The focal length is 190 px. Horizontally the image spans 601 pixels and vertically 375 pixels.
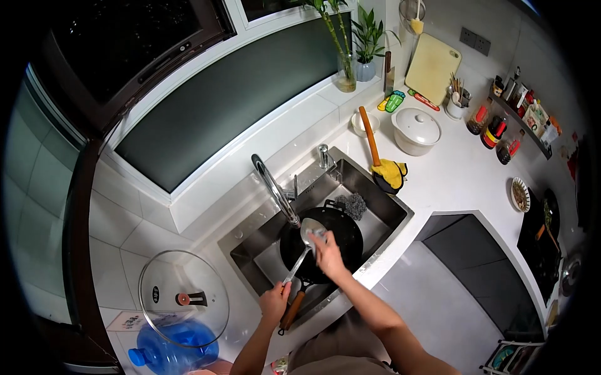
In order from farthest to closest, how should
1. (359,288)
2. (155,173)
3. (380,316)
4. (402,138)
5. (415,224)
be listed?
(402,138) > (415,224) > (155,173) > (359,288) > (380,316)

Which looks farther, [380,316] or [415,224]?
[415,224]

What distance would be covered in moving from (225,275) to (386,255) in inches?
23.29

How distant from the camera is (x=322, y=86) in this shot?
79.9 centimetres

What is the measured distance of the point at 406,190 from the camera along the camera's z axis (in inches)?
25.70

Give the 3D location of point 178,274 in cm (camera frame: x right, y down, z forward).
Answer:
(-48.3, 36.7, 61.4)

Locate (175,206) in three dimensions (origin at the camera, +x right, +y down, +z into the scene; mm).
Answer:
(-477, 87, 650)

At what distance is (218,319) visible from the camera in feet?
1.840

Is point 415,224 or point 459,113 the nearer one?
point 415,224

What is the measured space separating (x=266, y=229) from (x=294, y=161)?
0.325 meters

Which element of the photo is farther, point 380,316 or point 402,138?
point 402,138

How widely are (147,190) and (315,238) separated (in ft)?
1.942

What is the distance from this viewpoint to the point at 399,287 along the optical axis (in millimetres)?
1159

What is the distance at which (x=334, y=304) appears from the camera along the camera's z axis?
0.532 metres

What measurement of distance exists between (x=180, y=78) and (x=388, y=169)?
0.760 meters

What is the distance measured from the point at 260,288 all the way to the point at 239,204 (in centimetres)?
33.7

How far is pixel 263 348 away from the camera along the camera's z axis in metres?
0.370

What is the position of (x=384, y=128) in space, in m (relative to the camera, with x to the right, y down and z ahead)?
(0.392, -0.250, 0.767)

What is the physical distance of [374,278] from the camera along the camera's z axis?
1.836 feet

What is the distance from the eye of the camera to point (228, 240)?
2.294ft

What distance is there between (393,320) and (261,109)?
2.588 feet

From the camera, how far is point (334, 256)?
47.8cm

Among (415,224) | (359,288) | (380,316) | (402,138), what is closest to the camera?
(380,316)
